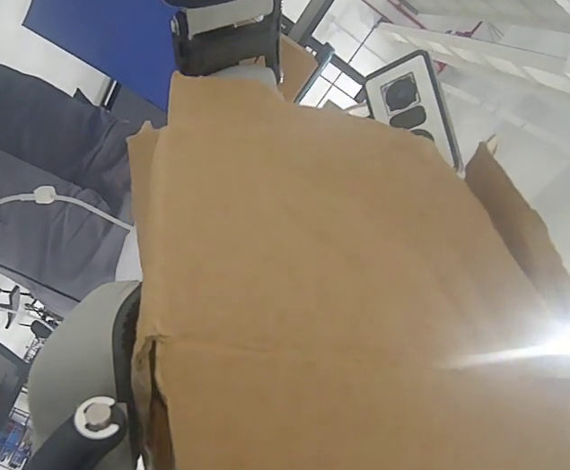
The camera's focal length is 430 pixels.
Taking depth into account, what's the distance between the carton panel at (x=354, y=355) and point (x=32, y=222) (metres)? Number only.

0.683

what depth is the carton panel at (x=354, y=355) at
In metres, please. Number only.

0.084

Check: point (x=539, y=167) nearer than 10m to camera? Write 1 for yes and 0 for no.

1

